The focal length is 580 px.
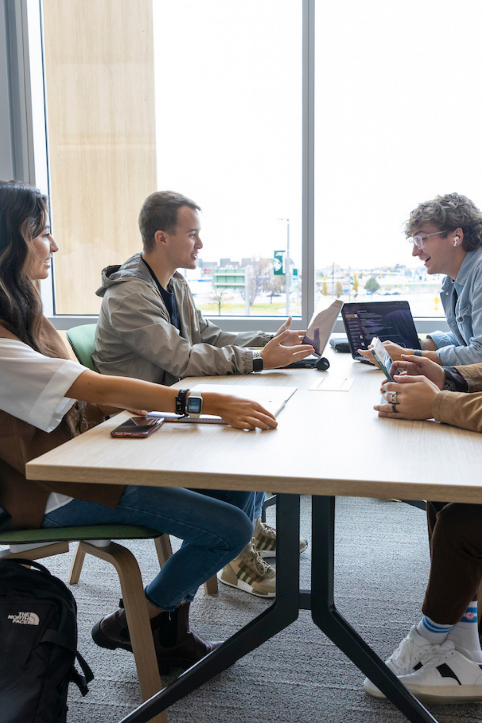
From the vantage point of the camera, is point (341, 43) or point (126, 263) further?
point (341, 43)

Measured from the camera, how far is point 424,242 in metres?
2.24

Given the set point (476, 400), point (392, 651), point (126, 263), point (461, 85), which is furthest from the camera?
point (461, 85)

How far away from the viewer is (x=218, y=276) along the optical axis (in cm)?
332

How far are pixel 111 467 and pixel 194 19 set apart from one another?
2.98 m

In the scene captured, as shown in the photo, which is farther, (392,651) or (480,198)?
(480,198)

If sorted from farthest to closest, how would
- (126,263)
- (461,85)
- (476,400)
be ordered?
(461,85) > (126,263) > (476,400)

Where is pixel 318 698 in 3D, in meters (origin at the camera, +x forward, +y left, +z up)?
(1.50, -0.20, -0.86)

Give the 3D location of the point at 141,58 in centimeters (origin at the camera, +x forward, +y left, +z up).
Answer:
(323, 55, 167)

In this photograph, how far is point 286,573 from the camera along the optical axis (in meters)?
1.38

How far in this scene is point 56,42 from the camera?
3.33 meters

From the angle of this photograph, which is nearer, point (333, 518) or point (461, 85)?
point (333, 518)

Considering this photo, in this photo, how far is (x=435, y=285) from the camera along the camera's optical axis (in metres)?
3.12

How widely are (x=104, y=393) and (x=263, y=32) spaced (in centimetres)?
264

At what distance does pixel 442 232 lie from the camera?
2189 mm

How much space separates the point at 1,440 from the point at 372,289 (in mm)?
2364

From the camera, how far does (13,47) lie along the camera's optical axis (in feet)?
10.9

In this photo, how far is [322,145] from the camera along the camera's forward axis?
3.14 metres

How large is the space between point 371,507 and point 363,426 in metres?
1.69

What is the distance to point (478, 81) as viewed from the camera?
9.67 ft

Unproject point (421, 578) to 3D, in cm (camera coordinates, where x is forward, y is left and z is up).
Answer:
(212, -66, -79)

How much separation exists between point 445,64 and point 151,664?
300 centimetres

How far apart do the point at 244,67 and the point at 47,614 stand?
2.92m
